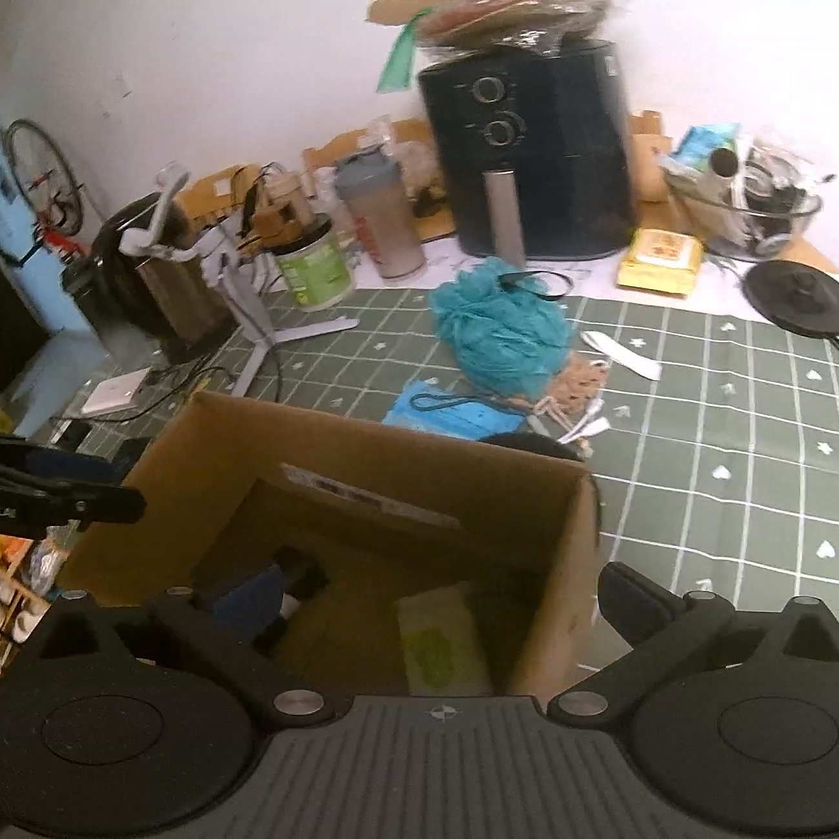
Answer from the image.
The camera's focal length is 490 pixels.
Suppose a calibration error shifted a marker from the shaker bottle seen at [368, 182] to the teal loofah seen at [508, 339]. In which direction is the shift, left or right? -> Right.
If this photo were printed on thin paper and viewed through the back against a light, would the shaker bottle seen at [368, 182] appear to the left or right of the teal loofah? -> Right.
Zoomed in at the bottom of this image and scrolling up, which of the shaker bottle seen at [368, 182] or the teal loofah comes into view first? -> The teal loofah.
